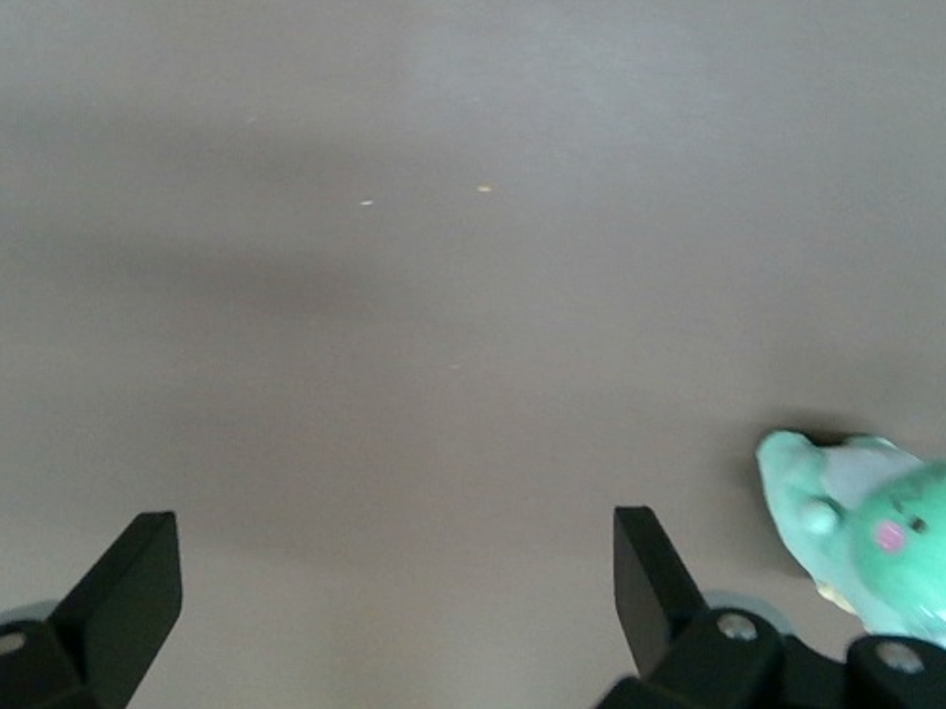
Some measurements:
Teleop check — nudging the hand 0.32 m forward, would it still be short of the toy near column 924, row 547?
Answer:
No.
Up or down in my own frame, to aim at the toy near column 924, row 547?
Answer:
Down.
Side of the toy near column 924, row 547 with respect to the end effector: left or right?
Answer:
Right.
